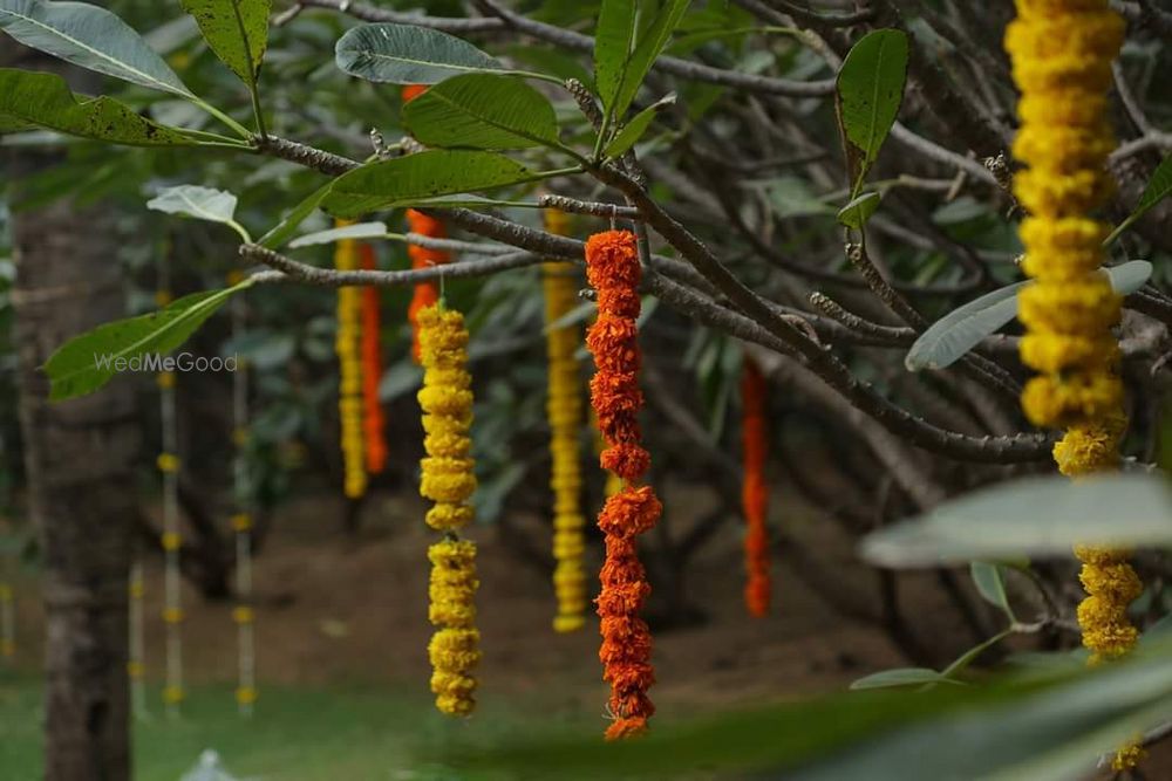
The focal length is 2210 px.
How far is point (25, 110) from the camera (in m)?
2.487
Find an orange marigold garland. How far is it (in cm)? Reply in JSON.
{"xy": [628, 466], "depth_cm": 237.7}
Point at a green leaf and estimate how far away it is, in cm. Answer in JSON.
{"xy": [995, 319], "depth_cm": 234.6}
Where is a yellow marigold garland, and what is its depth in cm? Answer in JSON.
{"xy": [566, 437], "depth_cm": 377.4}
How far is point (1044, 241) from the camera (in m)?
1.822
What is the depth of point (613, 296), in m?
2.330
